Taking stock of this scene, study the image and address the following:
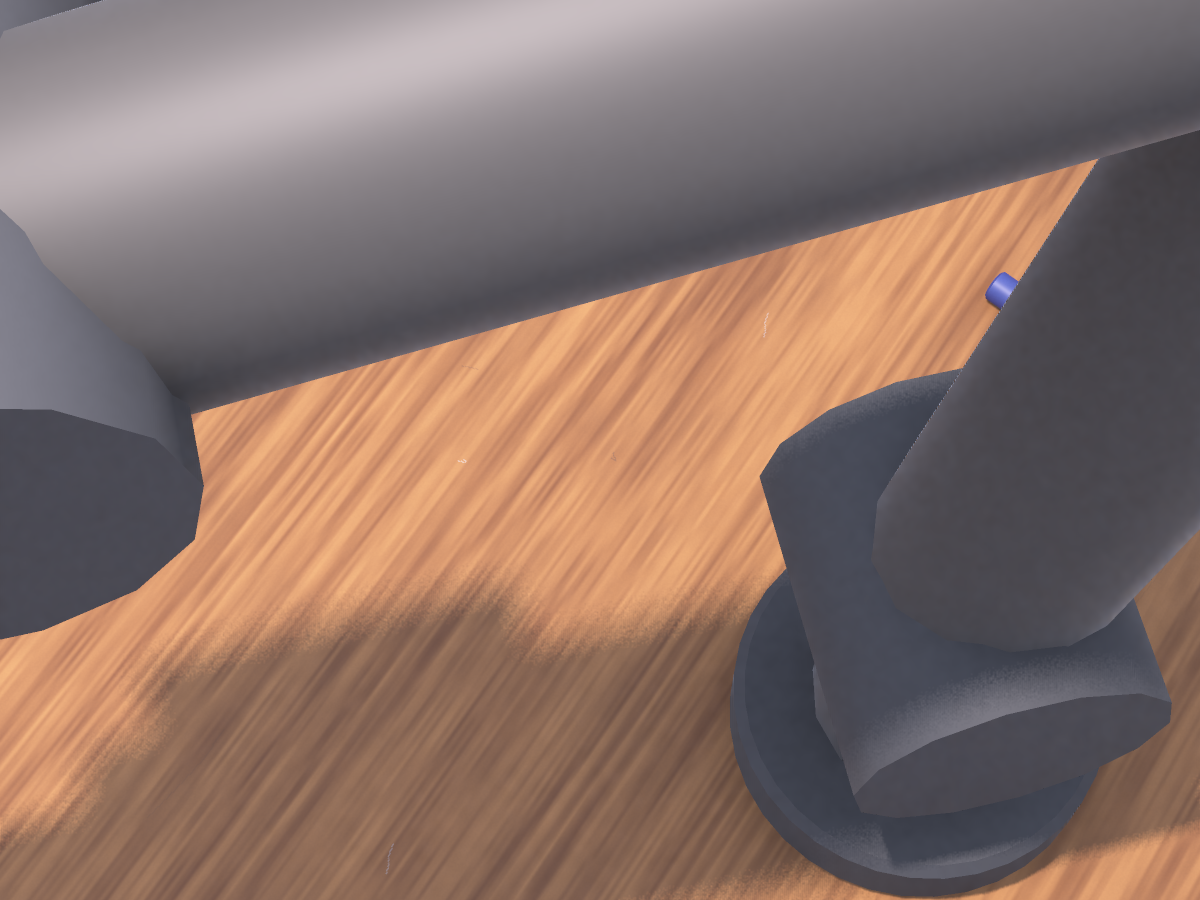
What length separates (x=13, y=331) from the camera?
0.40 meters

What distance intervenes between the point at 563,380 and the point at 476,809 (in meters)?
0.19

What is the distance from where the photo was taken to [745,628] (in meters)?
0.87

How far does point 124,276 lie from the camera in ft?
1.36

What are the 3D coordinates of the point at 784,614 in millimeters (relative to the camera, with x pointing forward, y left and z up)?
(869, -71, -64)

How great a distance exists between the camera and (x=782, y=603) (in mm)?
871

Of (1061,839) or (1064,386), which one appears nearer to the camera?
(1064,386)

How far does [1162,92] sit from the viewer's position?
415 mm

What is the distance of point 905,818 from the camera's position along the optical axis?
32.86 inches

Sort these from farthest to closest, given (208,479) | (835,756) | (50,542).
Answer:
(208,479)
(835,756)
(50,542)

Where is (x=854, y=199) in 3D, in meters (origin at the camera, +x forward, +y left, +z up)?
(0.424, -0.048, 0.047)

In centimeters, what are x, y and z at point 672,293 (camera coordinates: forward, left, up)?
(97.0, -3.1, 6.8)

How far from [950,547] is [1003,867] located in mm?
209

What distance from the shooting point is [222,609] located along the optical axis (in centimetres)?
90.7

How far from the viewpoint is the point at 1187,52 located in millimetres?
408

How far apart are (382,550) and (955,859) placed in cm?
26.2

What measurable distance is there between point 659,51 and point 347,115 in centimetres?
5.8

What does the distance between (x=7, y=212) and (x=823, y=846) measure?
502mm

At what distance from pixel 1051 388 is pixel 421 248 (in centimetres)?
23.6

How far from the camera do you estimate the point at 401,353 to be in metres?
0.45

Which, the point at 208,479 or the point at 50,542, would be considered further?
the point at 208,479

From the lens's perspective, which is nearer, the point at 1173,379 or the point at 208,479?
the point at 1173,379

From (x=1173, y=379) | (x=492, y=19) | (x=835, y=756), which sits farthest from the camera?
(x=835, y=756)
